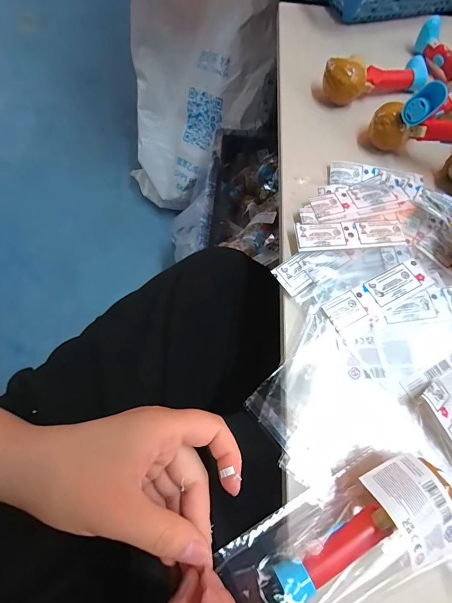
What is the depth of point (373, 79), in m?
0.363
